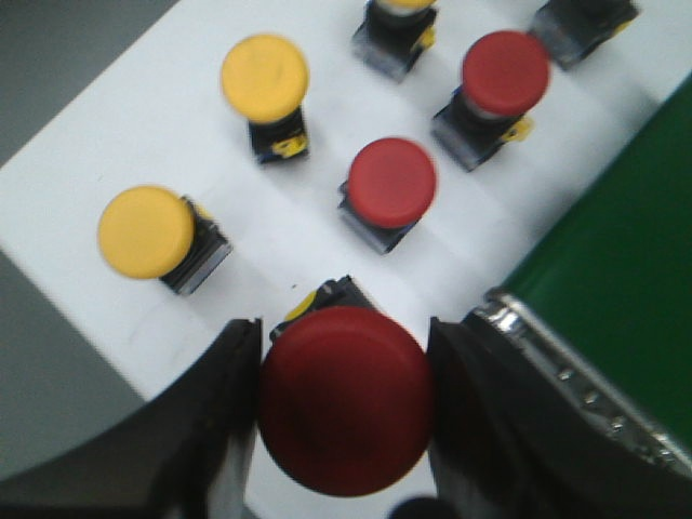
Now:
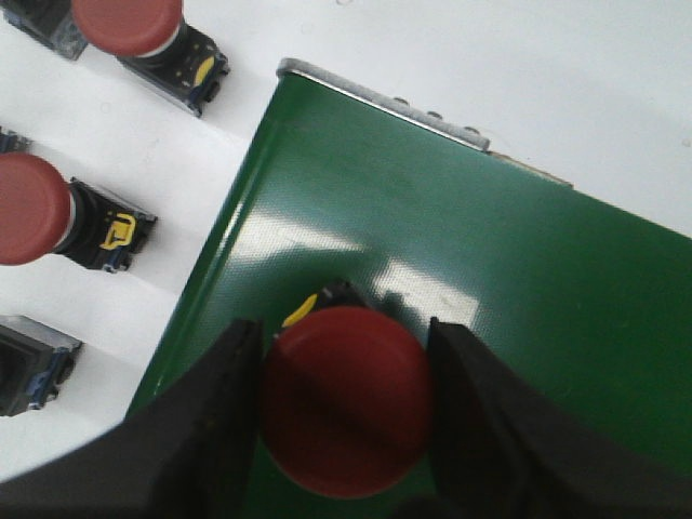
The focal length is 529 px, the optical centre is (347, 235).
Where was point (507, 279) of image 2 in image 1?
out of view
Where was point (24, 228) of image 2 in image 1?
[511, 92]
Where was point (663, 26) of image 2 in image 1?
out of view
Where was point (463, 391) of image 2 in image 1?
on the gripper
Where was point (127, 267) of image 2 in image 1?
[472, 169]
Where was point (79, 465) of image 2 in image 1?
on the gripper
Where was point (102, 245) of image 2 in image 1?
[499, 137]
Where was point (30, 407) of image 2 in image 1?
[390, 245]
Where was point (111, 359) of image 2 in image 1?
[436, 237]
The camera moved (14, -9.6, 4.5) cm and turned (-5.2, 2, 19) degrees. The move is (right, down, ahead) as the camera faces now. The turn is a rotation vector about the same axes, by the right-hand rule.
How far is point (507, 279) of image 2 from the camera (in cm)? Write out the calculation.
Match in image 1: out of view, so can't triangulate
Depth by eye ~ 18.0 cm
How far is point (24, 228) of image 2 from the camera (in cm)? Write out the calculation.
Match in image 1: (511, 92)
Lens distortion: small
With the camera's turn undone = (511, 92) rotated by (5.2, -2, -19) degrees = (432, -3)
Disparity in x = 432 - 24 = 408 px
Pixels from centre = 432 - 347 = 85 px
Depth = (focal length * move right - pixels from centre * move ahead) / disparity = (529 * 14 - 85 * 4.5) / 408 = (7406 - 382.5) / 408 = 7023.5 / 408 = 17.2 cm
